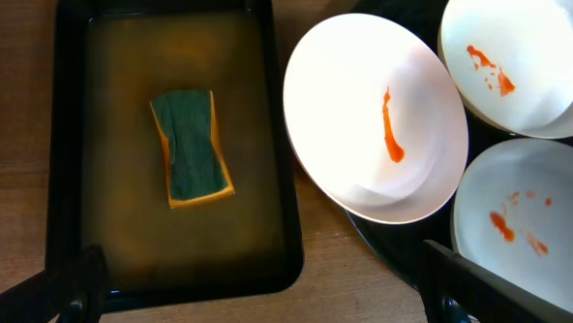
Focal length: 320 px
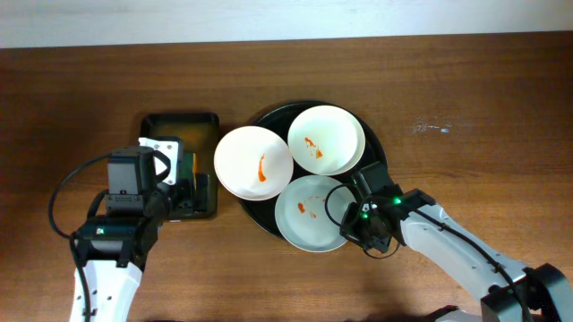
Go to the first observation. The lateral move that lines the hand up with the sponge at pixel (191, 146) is 6.0 centimeters to the left.
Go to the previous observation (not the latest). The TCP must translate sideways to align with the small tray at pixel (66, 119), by 16.9 centimeters to the left.
